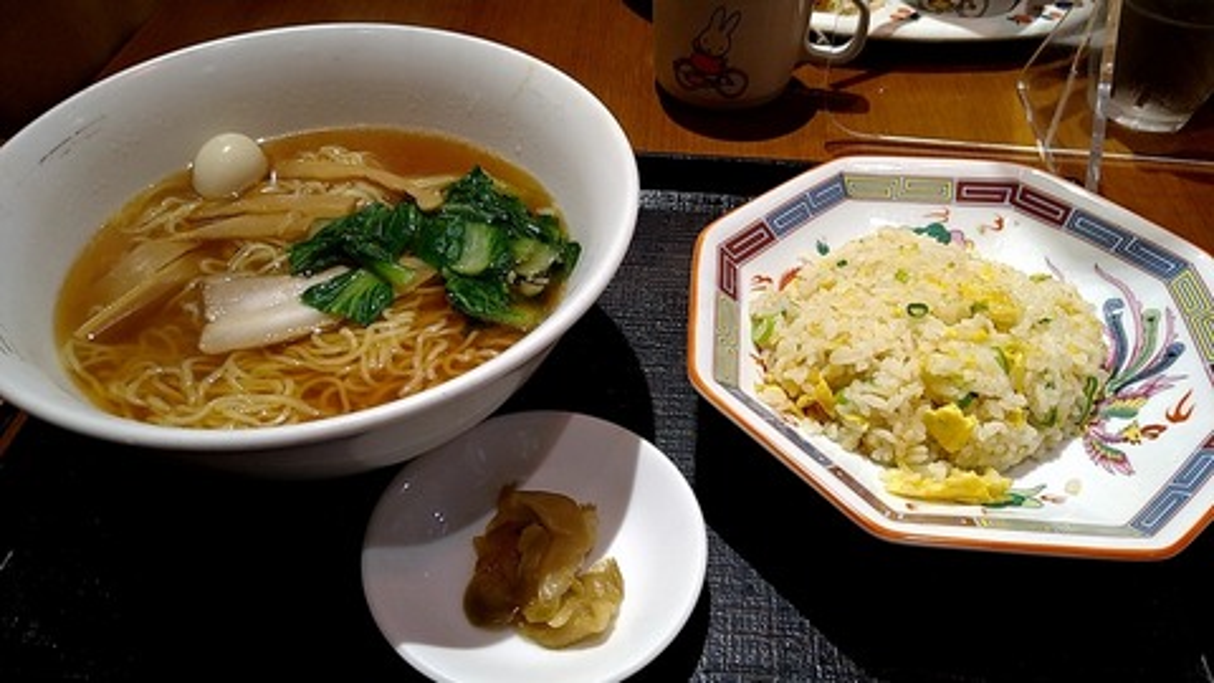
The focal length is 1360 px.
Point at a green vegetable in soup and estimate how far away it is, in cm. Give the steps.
Location: (448, 246)
Edge pixels: (292, 264), (580, 249)
Apparent span = √((580 − 292)² + (264 − 249)²) = 288 px
Real span ≈ 9.5 cm
Distance = focal length × real span / apparent span = 1360 × 9.5 / 288 = 44.9 cm
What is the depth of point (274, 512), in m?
0.42
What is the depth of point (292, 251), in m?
0.46
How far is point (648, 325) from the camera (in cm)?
48.8
